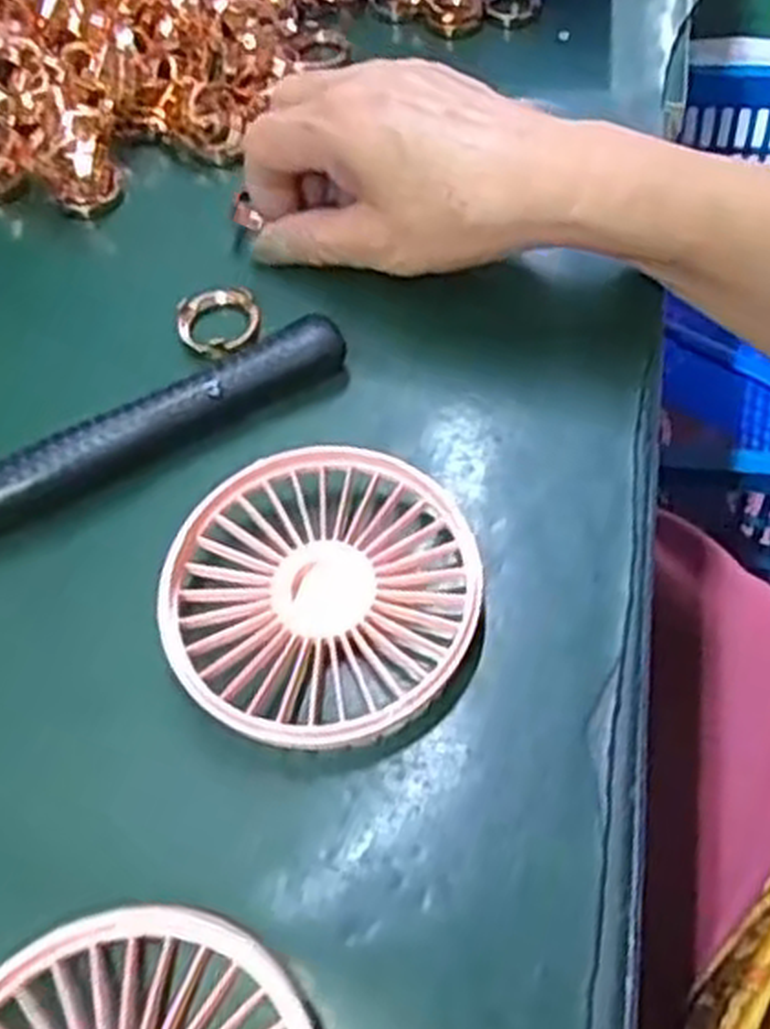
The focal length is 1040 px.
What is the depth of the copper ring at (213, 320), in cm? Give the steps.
Endpoints: (174, 324), (262, 324)
Real size ~ 3.1 cm
Size in pixels = 262 - 174 = 88 px
Depth = focal length * real size / size in pixels = 1040 * 3.1 / 88 = 36.6 cm
